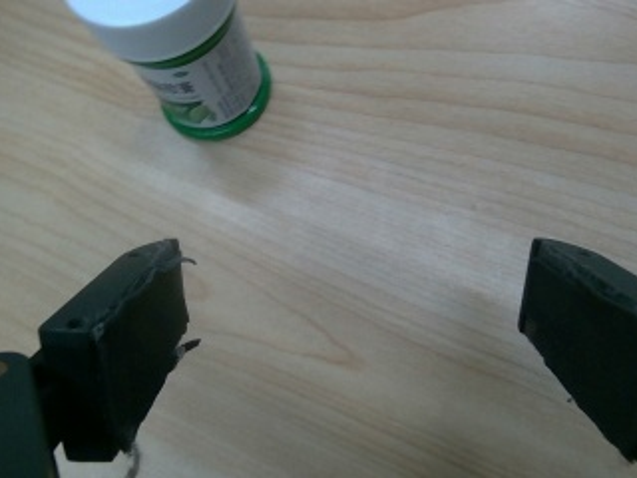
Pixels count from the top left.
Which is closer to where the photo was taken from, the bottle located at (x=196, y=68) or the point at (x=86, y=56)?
the bottle located at (x=196, y=68)
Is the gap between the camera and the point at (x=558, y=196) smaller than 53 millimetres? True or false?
false
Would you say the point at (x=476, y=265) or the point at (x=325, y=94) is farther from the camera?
the point at (x=325, y=94)
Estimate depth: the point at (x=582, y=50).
138 millimetres
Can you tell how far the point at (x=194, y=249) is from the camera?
135 millimetres
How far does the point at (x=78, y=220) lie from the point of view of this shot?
143 millimetres
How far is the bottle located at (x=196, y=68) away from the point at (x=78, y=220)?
68 millimetres
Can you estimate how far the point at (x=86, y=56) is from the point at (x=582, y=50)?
174 millimetres
